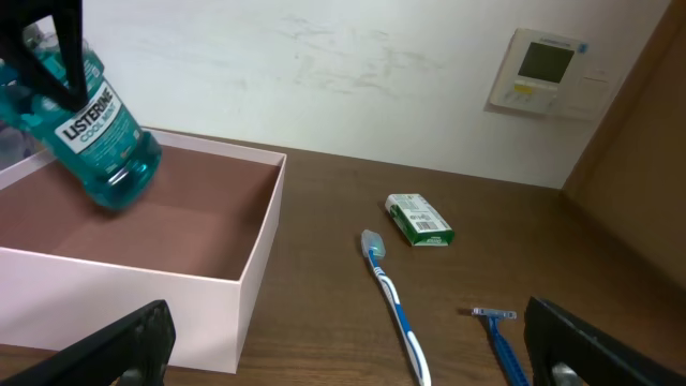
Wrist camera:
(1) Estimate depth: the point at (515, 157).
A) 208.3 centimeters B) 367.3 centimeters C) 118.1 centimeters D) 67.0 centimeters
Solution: D)
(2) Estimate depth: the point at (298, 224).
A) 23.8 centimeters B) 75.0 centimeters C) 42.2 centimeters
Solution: C)
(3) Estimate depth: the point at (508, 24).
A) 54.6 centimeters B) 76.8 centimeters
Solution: A)
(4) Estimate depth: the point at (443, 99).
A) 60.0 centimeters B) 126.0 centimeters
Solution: A)
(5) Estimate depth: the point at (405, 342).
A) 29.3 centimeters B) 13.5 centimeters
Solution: A)
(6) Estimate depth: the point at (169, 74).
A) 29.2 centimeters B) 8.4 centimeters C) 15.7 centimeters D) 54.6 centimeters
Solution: D)
